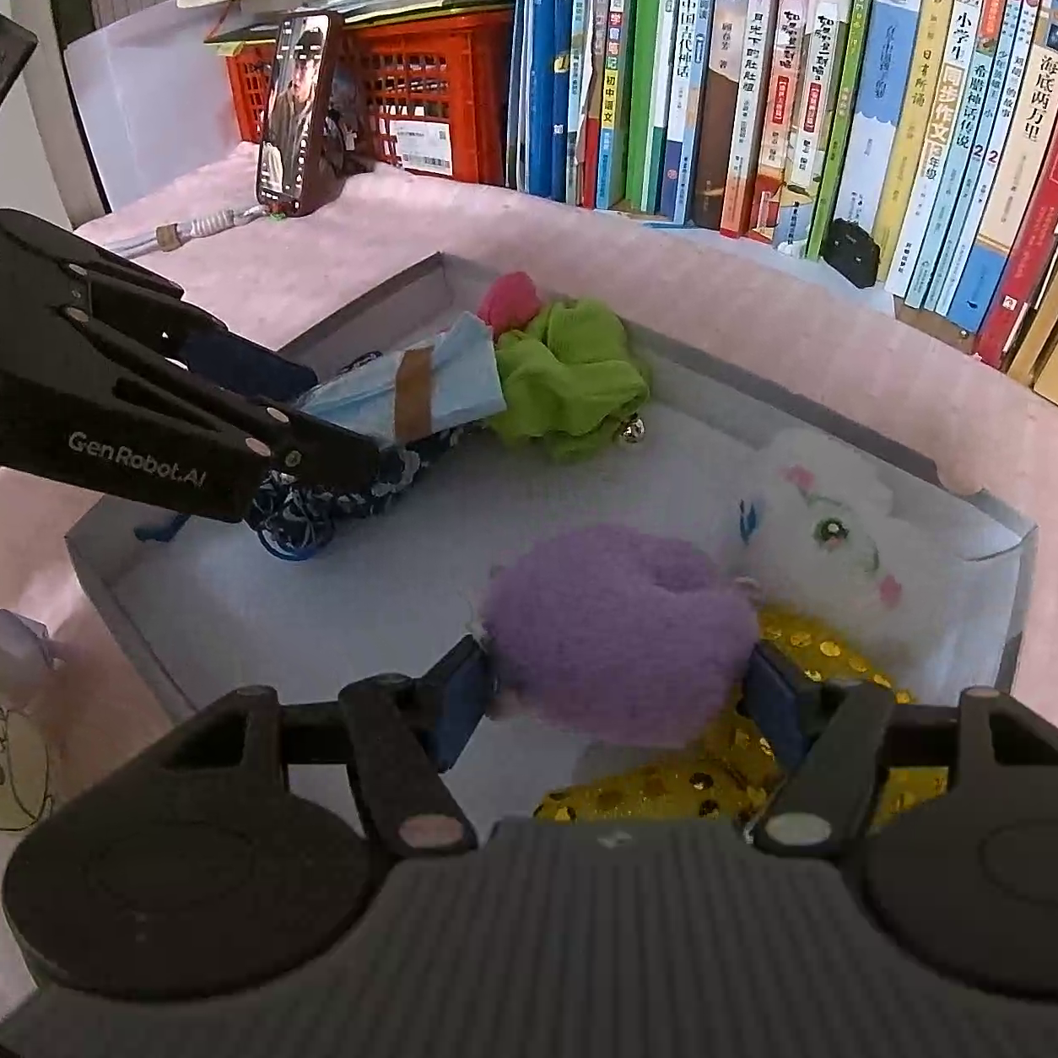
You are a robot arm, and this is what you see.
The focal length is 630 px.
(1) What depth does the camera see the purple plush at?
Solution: 12.0 cm
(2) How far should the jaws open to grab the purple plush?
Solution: 5.7 cm
